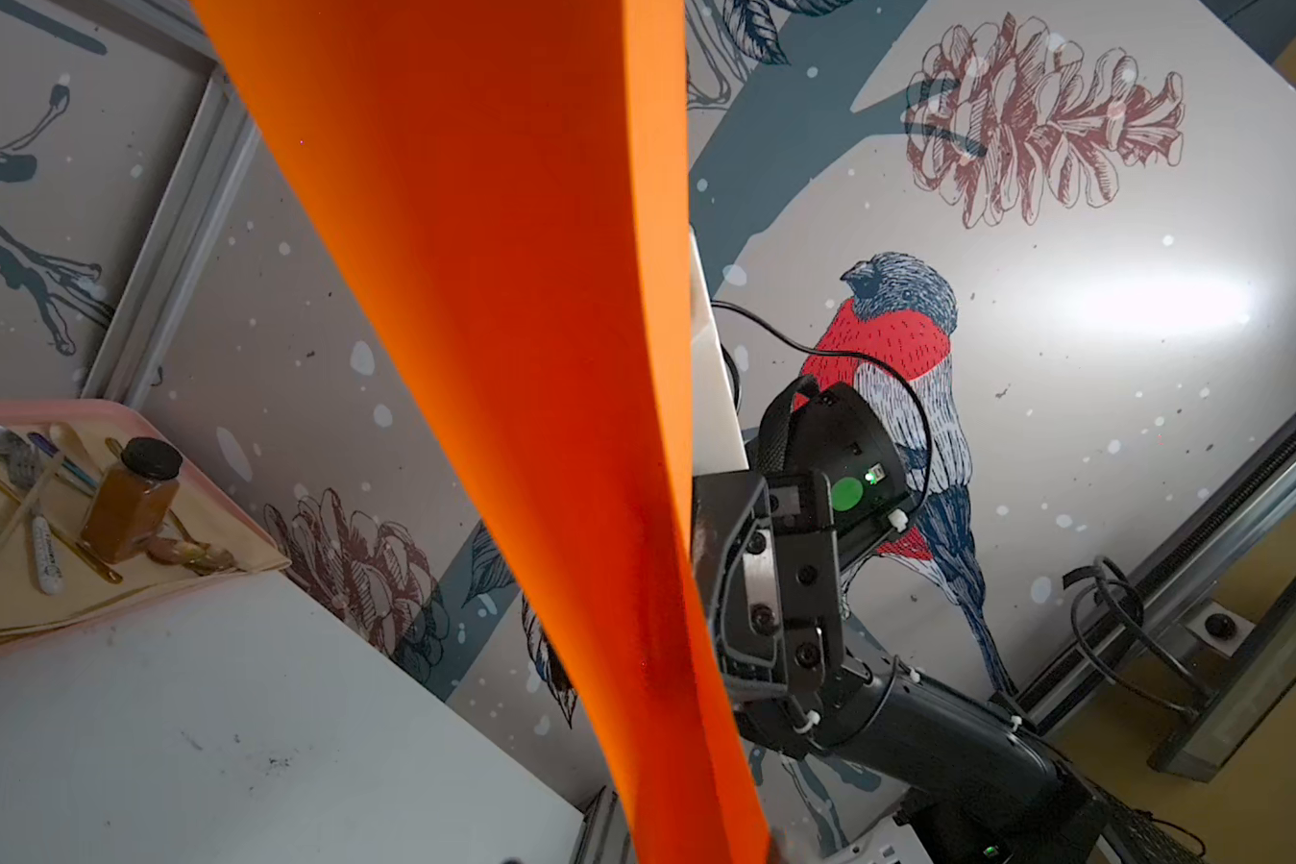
What is the longest measurement of the small brown bottle? Answer in a sentence.
Based on the photo, the length of the small brown bottle is estimated at 116mm.

How far from the camera would you say the small brown bottle is? Answer in a sentence.
From the lens, the small brown bottle is about 570mm away.

